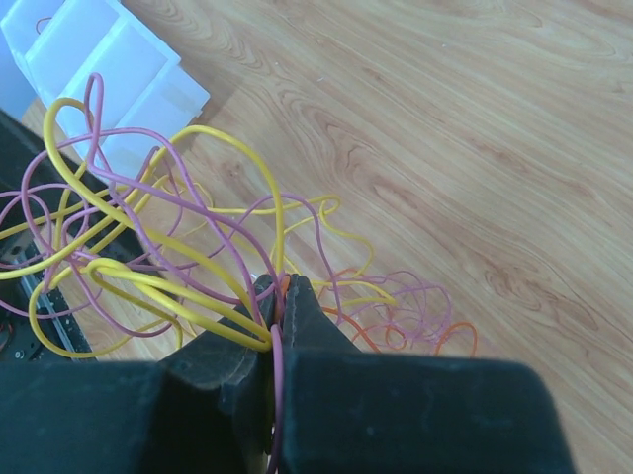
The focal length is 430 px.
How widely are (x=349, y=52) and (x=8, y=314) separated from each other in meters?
0.54

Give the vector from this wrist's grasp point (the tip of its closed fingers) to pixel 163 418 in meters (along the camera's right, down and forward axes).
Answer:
(0.000, 0.000, -0.110)

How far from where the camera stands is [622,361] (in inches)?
11.87

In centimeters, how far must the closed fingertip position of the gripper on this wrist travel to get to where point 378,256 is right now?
24.5

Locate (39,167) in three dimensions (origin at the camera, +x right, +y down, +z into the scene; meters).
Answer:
(-0.117, -0.029, 0.172)

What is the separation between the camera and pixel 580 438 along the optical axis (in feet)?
0.99

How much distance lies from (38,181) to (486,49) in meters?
0.38

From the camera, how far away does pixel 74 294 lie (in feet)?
1.71

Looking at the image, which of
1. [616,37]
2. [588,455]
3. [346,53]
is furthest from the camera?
[346,53]

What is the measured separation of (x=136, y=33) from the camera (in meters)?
0.49

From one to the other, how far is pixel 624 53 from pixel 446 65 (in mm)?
135

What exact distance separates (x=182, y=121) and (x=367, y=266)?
286mm

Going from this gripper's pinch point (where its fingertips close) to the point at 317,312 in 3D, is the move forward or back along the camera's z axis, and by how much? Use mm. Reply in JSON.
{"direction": "back", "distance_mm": 44}

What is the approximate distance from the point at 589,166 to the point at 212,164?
363 mm

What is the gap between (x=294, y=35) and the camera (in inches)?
18.88

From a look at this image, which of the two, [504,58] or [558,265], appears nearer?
[558,265]

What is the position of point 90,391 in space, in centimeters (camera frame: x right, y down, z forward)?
(-1.7, 1.2, 3.1)

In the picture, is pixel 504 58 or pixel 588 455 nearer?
pixel 588 455

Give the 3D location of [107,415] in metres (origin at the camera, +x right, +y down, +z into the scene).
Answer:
(-0.016, 0.013, 0.031)

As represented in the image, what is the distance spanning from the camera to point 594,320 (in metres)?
0.31

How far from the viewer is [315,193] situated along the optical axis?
0.42m

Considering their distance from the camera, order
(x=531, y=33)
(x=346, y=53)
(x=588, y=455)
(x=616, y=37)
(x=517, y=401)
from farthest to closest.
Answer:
(x=346, y=53), (x=531, y=33), (x=616, y=37), (x=588, y=455), (x=517, y=401)

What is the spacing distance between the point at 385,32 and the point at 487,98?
13.1 cm

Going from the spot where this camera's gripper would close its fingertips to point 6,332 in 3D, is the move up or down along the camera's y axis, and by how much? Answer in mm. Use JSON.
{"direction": "down", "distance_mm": 109}

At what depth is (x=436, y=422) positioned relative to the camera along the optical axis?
0.03 m

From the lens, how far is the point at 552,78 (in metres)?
0.36

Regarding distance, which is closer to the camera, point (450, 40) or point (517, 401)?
point (517, 401)
